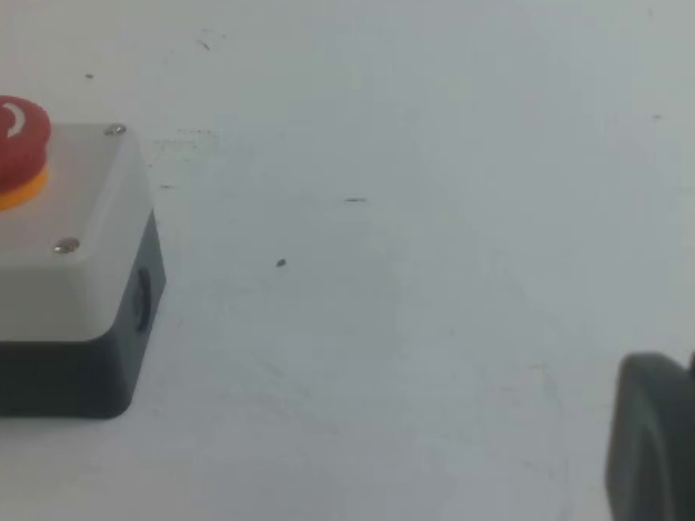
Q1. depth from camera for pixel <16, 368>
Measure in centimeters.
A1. Roughly 27.5 centimeters from the viewpoint.

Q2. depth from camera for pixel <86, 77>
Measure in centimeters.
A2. Roughly 45.7 centimeters from the viewpoint.

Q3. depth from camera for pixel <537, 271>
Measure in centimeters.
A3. Roughly 33.7 centimeters from the viewpoint.

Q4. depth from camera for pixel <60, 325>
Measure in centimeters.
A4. Roughly 26.3 centimeters from the viewpoint.

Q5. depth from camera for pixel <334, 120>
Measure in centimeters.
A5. Roughly 41.9 centimeters from the viewpoint.

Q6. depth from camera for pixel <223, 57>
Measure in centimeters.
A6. Roughly 46.7 centimeters from the viewpoint.

